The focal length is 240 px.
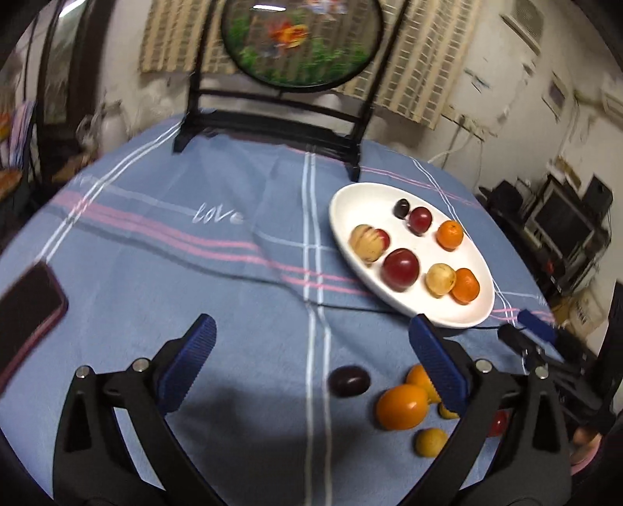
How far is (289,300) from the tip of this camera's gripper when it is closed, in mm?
74

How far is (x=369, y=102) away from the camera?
0.394m

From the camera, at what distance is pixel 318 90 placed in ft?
1.229

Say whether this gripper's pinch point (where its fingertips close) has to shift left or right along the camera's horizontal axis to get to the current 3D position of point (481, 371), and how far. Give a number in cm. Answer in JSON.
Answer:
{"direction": "right", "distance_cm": 5.9}

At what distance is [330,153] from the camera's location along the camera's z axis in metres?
0.504

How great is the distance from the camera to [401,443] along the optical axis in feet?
0.426

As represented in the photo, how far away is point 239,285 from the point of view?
0.203 meters

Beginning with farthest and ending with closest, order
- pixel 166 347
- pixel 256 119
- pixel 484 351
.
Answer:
pixel 256 119, pixel 484 351, pixel 166 347

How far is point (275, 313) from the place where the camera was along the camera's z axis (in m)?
0.191

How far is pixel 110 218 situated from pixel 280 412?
26.5 cm

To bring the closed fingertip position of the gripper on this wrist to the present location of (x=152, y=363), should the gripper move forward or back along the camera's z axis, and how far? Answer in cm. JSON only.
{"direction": "back", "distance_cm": 6.8}

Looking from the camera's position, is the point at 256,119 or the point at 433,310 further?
the point at 256,119

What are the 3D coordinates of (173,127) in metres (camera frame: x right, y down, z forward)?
(-0.292, -0.252, 0.398)

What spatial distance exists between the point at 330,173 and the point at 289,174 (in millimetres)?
93

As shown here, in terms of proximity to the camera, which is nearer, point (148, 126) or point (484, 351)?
point (484, 351)

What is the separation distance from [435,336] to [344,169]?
1.379 ft

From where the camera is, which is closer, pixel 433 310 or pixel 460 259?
pixel 433 310

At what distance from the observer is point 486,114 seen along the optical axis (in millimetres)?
881

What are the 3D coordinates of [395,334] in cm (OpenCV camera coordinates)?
(8.1, 8.3, 20.8)

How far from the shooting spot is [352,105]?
956 millimetres

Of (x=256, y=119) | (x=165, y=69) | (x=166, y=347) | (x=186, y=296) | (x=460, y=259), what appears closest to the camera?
(x=166, y=347)

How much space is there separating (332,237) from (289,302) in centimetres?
11.1

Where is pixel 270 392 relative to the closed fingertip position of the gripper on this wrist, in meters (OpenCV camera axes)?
(-0.029, 0.069, 0.015)

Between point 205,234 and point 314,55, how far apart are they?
365 millimetres

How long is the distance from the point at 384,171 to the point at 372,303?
35.7 cm

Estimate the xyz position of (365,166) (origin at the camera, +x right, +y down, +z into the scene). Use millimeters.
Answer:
(116, -172, 485)

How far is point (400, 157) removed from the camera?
1.956ft
